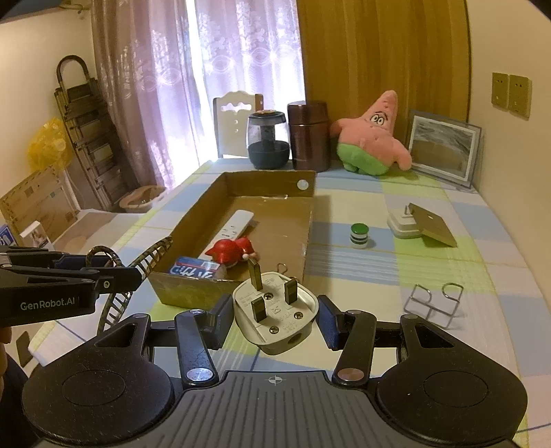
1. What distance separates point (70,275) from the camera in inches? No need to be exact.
about 4 in
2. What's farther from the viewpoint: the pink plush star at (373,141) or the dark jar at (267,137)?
the dark jar
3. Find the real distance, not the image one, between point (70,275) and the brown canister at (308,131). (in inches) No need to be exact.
about 25 in
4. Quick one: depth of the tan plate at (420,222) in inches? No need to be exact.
about 16 in
